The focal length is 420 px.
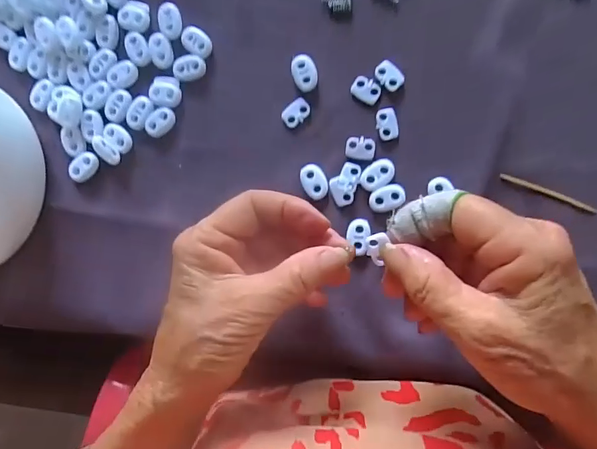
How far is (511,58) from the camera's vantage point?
0.26 meters

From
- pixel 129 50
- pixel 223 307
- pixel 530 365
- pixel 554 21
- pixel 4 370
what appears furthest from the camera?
pixel 4 370

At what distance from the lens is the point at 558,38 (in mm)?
252

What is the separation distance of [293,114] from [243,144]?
40mm

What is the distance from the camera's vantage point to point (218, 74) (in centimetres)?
28.5

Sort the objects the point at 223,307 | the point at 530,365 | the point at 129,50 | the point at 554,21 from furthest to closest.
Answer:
1. the point at 129,50
2. the point at 554,21
3. the point at 223,307
4. the point at 530,365

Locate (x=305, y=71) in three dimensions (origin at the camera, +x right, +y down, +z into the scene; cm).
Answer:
(0.4, -9.8, 26.9)

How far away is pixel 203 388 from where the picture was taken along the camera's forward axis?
0.676 feet

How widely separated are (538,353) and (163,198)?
0.24 m

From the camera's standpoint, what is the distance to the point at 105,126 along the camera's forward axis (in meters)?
0.29

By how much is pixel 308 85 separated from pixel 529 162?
14.5cm

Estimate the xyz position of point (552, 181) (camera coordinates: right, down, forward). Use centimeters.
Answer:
(15.5, -2.6, 25.7)

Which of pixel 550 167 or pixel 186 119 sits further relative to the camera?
pixel 186 119

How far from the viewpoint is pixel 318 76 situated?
0.895 ft

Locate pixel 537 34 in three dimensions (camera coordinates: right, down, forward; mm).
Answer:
(145, -115, 254)

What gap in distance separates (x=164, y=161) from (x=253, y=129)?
0.216ft

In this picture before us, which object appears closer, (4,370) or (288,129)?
(288,129)

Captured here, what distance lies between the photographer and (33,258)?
30.2 centimetres

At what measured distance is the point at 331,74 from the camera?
0.895 ft

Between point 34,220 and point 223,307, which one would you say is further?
point 34,220

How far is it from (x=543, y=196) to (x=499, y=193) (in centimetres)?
2.6

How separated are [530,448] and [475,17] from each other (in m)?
0.24

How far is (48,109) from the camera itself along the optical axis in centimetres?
29.3
